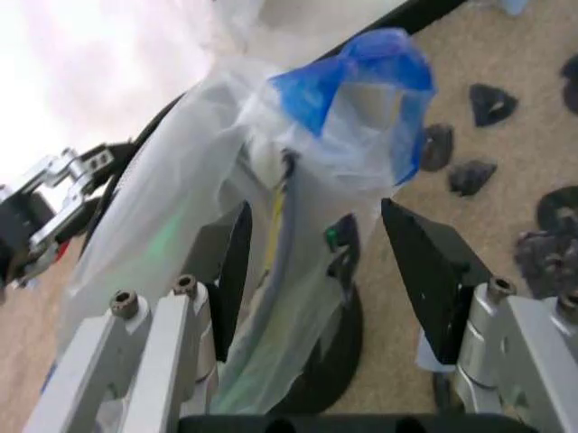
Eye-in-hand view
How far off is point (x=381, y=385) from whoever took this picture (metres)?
0.370

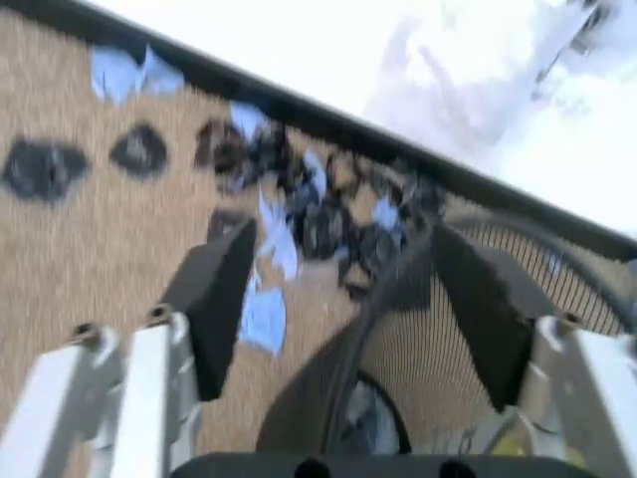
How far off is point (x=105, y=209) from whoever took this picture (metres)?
0.366

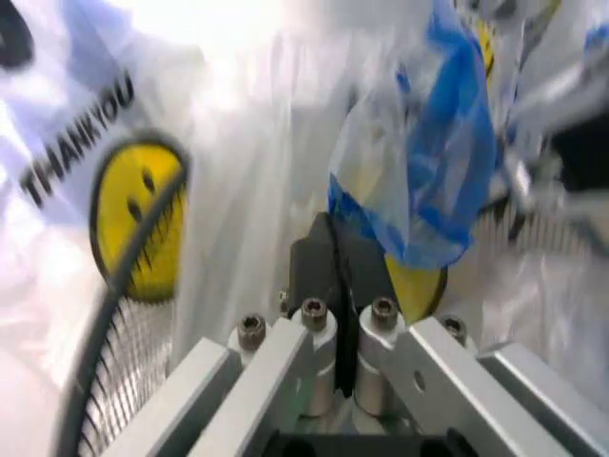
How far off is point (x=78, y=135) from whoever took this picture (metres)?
0.254

